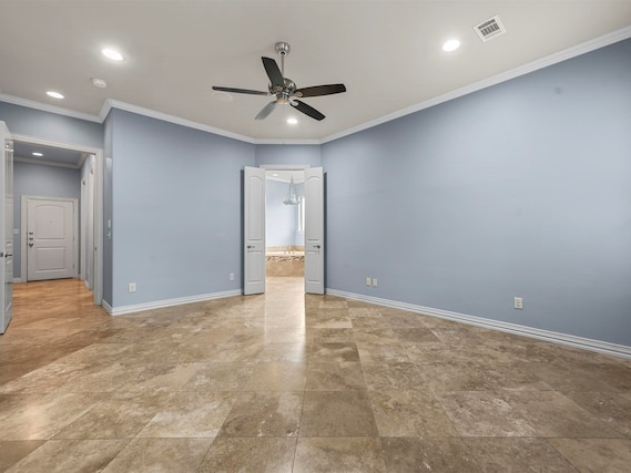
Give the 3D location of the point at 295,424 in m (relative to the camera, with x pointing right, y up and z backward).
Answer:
(-0.11, -1.10, -1.67)

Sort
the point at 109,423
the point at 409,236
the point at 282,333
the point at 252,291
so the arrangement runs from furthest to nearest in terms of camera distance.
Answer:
the point at 252,291 → the point at 409,236 → the point at 282,333 → the point at 109,423

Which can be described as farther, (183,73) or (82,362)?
(183,73)

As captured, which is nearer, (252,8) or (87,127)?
(252,8)

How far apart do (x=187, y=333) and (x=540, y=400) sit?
10.6 ft

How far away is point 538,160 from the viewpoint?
9.42 feet

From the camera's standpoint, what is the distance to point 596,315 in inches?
99.7

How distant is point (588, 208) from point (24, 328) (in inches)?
243

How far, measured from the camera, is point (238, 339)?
304 cm

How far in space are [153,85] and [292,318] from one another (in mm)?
3378

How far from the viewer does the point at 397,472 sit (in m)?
1.31

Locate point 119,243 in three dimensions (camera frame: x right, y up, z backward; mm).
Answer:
(-2692, -93, -4063)

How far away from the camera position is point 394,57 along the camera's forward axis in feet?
9.48

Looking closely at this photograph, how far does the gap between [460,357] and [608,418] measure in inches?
38.8

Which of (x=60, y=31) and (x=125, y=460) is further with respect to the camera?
(x=60, y=31)

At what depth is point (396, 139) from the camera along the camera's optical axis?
4.25 metres

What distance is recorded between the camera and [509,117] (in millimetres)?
3091

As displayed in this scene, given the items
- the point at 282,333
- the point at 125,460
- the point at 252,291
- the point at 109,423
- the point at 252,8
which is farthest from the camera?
the point at 252,291

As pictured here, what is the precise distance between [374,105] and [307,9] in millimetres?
1937

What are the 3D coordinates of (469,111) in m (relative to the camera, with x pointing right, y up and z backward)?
(1.93, 1.56, -3.43)

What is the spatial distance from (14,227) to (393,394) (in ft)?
29.1

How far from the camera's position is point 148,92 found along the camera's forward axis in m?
3.75

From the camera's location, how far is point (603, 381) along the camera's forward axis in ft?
6.63
